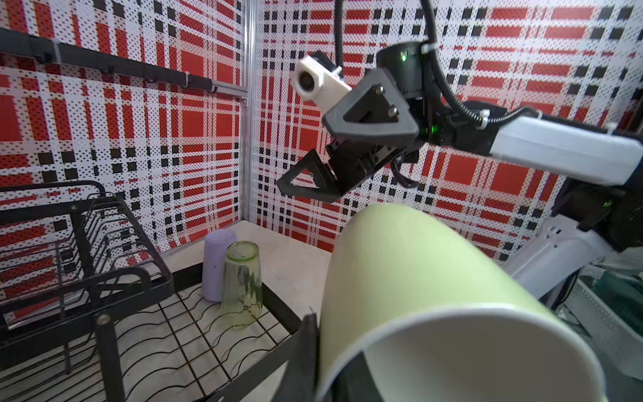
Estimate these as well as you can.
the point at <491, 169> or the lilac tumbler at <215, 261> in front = lilac tumbler at <215, 261>
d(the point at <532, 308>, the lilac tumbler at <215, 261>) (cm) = 51.3
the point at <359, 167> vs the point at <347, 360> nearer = point at <347, 360>
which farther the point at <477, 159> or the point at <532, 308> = point at <477, 159>
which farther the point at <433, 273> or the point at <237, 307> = point at <237, 307>
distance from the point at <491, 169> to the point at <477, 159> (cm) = 4.2
